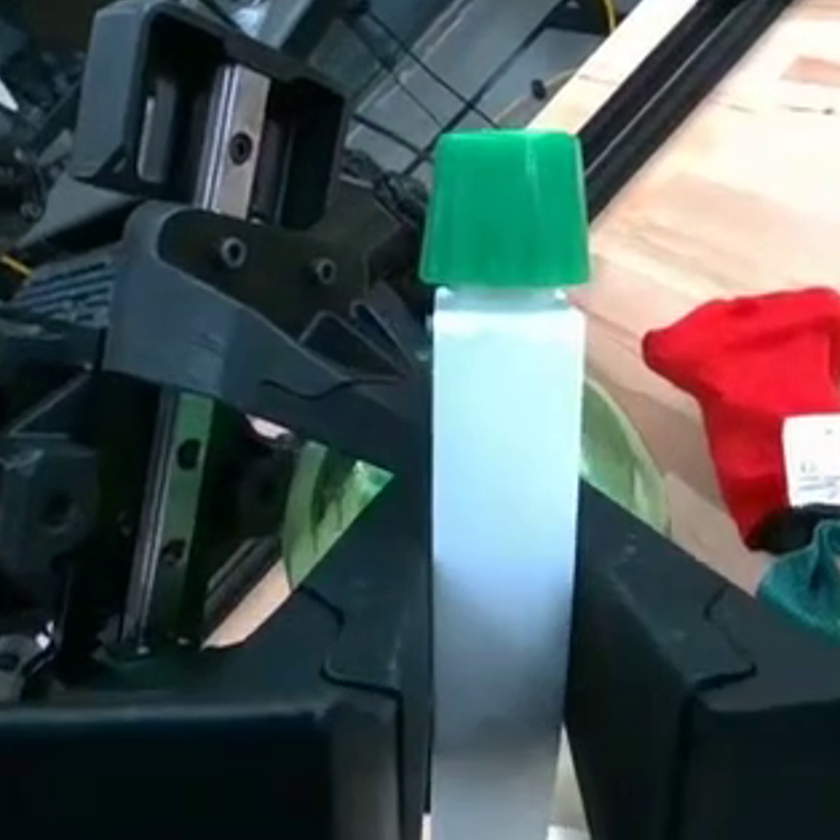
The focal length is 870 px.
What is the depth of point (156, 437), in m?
0.17
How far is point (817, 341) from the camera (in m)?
0.41
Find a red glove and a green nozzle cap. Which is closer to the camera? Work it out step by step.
Red glove: at (755, 354), depth: about 41.0 cm
Green nozzle cap: at (506, 215), depth: about 7.7 cm
Compare the depths: 7.7 < 41.0
Closer: green nozzle cap
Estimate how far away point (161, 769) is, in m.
0.04
